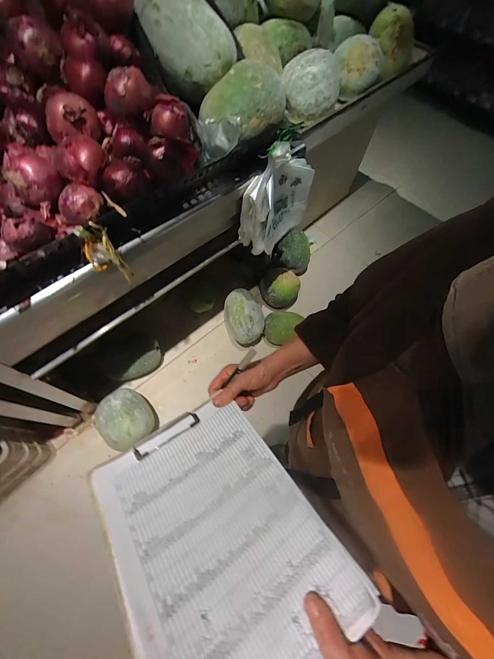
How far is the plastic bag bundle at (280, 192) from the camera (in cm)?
98.4
